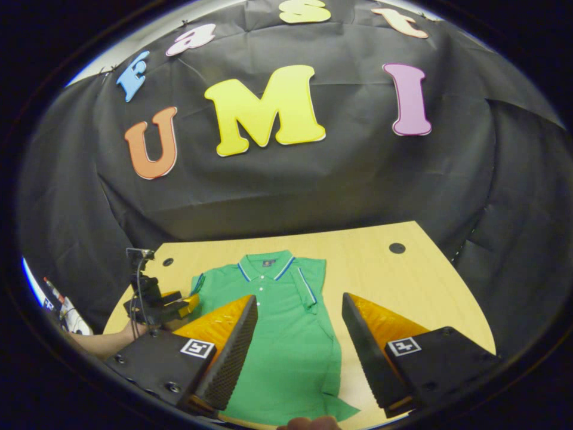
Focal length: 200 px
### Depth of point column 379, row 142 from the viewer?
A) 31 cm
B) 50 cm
B) 50 cm

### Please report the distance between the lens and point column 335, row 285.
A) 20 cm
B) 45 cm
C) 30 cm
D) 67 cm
B) 45 cm

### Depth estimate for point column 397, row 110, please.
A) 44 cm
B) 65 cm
A) 44 cm

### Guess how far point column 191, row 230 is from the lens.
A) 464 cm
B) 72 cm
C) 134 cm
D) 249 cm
B) 72 cm

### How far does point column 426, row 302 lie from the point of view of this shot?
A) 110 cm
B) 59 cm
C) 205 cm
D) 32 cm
D) 32 cm

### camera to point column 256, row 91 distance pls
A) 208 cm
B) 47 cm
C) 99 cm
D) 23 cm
B) 47 cm

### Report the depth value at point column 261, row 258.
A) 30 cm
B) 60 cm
B) 60 cm

